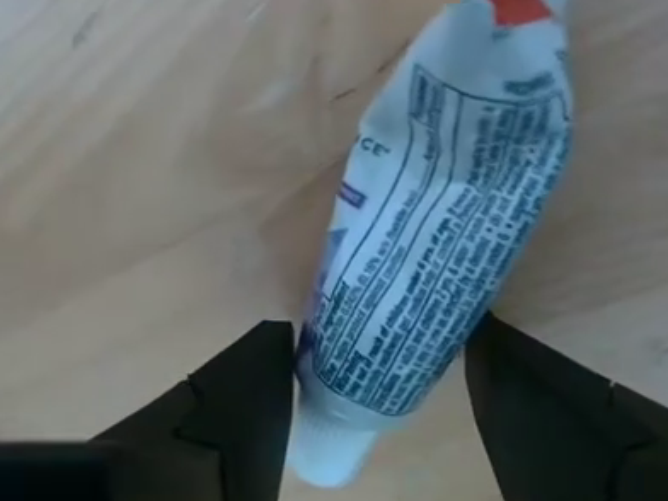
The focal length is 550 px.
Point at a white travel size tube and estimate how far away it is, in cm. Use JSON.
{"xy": [435, 212], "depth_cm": 7.6}
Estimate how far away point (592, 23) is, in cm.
7.8
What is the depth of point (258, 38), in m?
0.087
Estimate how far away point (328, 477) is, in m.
0.107
